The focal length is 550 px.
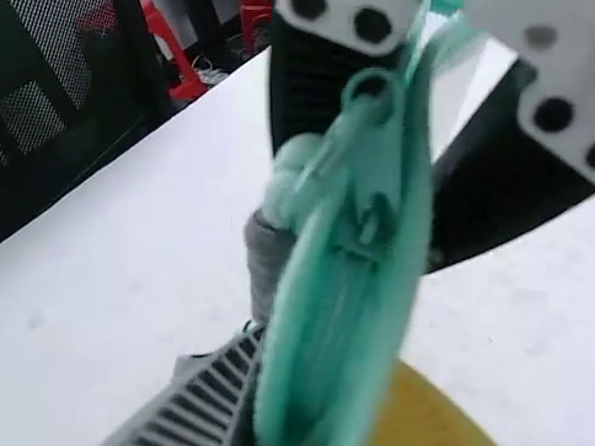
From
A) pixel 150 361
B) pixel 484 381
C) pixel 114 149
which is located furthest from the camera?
pixel 114 149

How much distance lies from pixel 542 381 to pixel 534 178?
18.2 centimetres

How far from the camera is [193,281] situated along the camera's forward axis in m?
0.368

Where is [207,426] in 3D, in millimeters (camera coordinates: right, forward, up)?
(-14, 90, -32)

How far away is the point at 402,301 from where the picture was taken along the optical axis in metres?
0.107

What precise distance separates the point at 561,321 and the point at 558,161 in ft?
0.652

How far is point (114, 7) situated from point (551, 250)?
1.683ft

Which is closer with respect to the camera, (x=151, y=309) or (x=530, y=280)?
(x=530, y=280)

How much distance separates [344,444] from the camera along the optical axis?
9.2cm

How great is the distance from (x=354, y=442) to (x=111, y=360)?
0.934 ft

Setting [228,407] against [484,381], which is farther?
[484,381]

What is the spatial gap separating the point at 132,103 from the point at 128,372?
429 millimetres

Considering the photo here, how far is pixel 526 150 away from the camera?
0.342 feet

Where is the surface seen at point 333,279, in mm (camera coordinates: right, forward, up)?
(7, 110, -11)

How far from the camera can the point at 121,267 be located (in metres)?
0.399

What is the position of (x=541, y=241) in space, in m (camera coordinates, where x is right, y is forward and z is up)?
(0.138, 0.307, -0.011)

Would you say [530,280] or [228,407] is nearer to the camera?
[228,407]

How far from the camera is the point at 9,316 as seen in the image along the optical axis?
1.312 feet

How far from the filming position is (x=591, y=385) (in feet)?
0.813

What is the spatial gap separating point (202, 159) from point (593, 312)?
1.015ft

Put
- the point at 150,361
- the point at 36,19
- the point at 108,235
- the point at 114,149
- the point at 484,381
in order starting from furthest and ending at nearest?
1. the point at 114,149
2. the point at 36,19
3. the point at 108,235
4. the point at 150,361
5. the point at 484,381

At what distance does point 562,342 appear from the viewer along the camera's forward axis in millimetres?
265

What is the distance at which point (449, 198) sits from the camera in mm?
123
